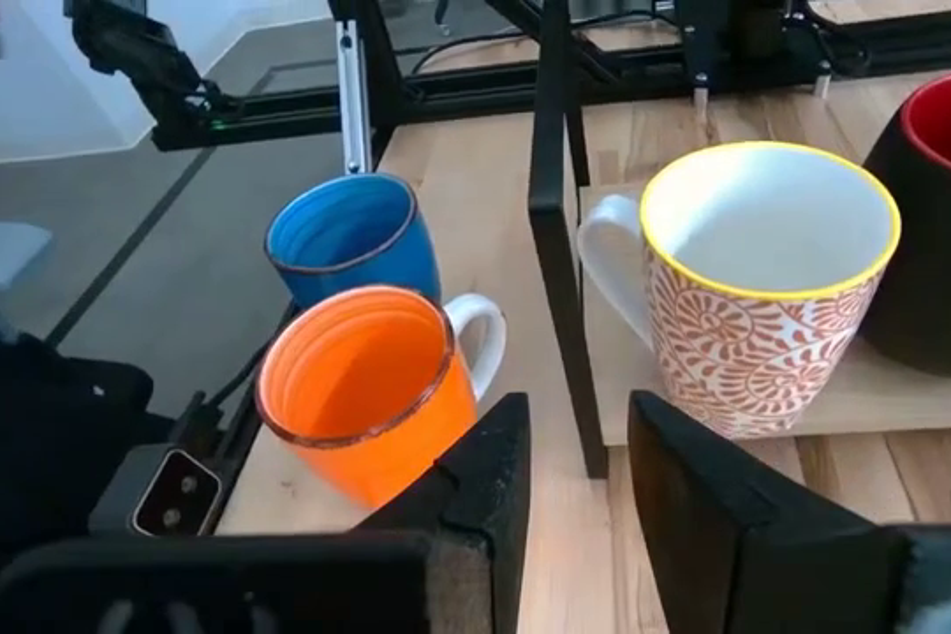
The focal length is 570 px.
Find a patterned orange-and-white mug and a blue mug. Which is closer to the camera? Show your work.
Patterned orange-and-white mug: pixel (763, 221), depth ≈ 22.6 cm
Blue mug: pixel (349, 235), depth ≈ 36.2 cm
Compare the depths: 22.6 < 36.2
Answer: patterned orange-and-white mug
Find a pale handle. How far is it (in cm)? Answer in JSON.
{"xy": [471, 307], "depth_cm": 28.6}
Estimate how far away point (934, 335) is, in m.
0.229
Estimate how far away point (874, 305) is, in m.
0.250
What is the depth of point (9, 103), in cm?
247.7
